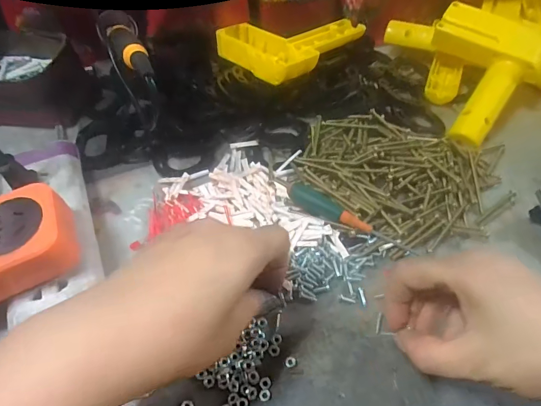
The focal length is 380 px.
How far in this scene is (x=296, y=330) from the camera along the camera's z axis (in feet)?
0.877

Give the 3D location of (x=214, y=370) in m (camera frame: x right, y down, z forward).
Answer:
(-0.036, 0.109, 0.246)

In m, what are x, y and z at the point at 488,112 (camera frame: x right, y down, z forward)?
(0.213, -0.088, 0.368)

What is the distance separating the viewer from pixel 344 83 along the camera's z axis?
0.395m

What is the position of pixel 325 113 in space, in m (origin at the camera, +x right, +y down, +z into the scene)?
(0.057, -0.092, 0.391)

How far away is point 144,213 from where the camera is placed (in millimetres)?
323

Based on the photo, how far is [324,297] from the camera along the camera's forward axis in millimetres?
282

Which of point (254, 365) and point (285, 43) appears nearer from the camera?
point (254, 365)

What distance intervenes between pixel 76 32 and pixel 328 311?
0.390 metres

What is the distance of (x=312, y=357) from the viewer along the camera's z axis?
0.842ft

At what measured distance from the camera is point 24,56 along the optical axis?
0.406 m

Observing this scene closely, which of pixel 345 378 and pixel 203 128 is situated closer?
pixel 345 378

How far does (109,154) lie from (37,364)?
260 mm

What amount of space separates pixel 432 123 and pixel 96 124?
1.150 ft

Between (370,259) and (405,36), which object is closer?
(370,259)

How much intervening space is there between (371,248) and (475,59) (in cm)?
25.3

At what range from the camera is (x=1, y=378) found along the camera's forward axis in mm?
132

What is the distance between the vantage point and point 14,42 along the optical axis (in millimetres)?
396

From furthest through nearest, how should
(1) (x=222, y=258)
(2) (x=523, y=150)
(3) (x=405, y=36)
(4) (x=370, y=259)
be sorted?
1. (3) (x=405, y=36)
2. (2) (x=523, y=150)
3. (4) (x=370, y=259)
4. (1) (x=222, y=258)

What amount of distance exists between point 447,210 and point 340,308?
13.3 cm

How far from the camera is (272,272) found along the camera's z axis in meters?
0.229

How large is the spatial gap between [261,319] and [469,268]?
0.140 metres

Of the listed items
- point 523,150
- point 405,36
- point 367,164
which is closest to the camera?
point 367,164
